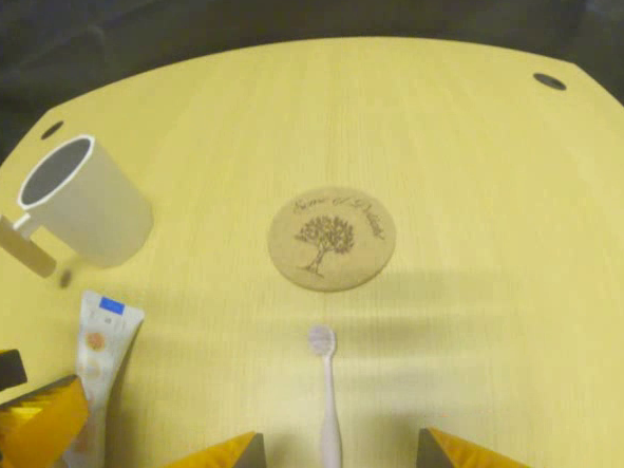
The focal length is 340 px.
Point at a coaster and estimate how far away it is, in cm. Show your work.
Location: (334, 232)
Endpoints: (268, 239), (394, 239)
Size in pixels = 394 − 268 = 126 px
Physical size ≈ 9.9 cm
Distance = focal length × physical size / size in pixels = 340 × 9.9 / 126 = 26.7 cm
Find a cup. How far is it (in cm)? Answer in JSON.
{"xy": [80, 198], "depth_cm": 18.0}
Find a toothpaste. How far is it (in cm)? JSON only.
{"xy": [109, 319], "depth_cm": 21.0}
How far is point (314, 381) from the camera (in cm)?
21.6
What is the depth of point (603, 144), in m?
0.291
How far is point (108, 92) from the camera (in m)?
0.462
